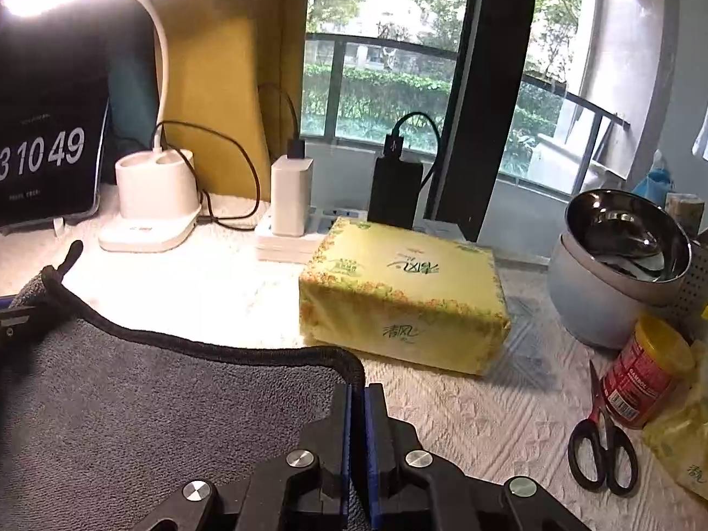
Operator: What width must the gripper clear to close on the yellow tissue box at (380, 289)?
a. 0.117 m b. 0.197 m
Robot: a
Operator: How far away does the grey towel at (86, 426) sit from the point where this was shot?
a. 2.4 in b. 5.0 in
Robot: b
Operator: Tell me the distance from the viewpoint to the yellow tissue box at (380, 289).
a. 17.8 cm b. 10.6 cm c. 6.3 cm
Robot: a
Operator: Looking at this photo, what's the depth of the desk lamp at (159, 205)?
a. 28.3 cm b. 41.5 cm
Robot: a
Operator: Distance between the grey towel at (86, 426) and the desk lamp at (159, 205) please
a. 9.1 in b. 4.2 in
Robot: a
